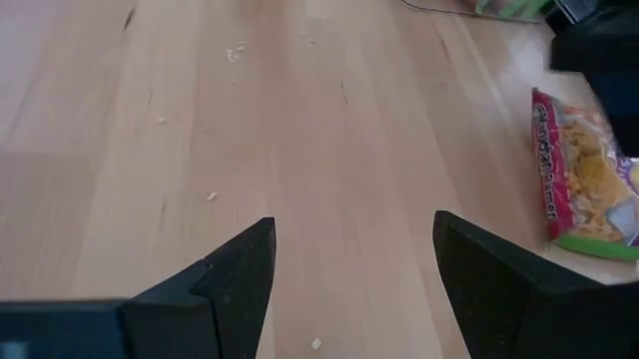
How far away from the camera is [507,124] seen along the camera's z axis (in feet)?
0.969

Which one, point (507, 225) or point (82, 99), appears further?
point (507, 225)

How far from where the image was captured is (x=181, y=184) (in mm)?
186

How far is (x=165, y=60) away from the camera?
22.8cm

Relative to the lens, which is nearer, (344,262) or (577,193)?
(344,262)

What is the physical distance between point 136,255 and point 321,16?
0.834 feet

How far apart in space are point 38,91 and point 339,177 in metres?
0.191

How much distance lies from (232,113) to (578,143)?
25.8 centimetres

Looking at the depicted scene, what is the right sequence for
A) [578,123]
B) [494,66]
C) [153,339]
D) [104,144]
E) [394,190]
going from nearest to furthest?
[153,339] < [104,144] < [394,190] < [578,123] < [494,66]

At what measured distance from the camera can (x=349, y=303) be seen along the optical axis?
17.8cm

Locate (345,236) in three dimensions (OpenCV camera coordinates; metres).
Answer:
(0.017, 0.034, 0.198)

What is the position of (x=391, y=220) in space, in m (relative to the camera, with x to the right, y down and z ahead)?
(0.048, 0.026, 0.212)

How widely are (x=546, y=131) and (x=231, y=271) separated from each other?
0.285m

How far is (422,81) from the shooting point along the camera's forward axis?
0.962ft

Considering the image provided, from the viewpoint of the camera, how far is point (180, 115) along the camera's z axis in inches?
8.24

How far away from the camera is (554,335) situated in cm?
5.8

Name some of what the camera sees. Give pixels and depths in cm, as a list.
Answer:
- loose packet (584, 184): 23.1 cm

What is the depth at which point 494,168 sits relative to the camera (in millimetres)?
262
